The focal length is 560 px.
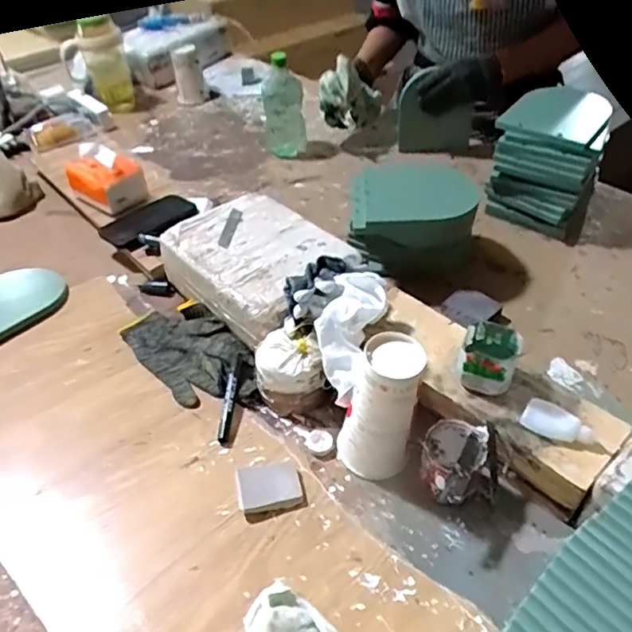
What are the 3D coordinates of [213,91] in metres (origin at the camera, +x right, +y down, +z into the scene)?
(-0.253, -0.555, 1.392)

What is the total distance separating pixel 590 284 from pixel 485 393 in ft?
1.218

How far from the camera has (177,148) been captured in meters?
1.275

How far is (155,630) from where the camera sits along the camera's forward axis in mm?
524

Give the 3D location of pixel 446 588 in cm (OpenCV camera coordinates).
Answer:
(13.1, 27.3, 56.2)

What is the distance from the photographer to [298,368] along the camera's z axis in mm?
664

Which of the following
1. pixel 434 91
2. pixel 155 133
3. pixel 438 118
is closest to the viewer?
pixel 434 91

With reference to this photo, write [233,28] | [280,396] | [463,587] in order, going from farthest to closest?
[233,28], [280,396], [463,587]

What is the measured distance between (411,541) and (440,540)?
0.031 metres

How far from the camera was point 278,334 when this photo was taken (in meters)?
0.694

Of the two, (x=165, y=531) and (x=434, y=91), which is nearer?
(x=165, y=531)

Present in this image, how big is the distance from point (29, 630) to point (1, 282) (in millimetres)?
579

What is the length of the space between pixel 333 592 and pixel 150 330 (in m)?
0.459

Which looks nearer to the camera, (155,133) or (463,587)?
(463,587)

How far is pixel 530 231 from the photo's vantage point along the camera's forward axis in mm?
1005

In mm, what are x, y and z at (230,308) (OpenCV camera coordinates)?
(-117, -10, 769)

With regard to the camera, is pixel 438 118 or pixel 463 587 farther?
pixel 438 118

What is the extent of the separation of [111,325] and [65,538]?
358mm

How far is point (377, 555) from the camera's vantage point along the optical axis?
577mm

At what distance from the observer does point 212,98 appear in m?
1.410

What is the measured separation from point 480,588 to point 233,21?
165.7 cm

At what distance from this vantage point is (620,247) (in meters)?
0.968

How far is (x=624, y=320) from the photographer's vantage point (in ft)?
2.717
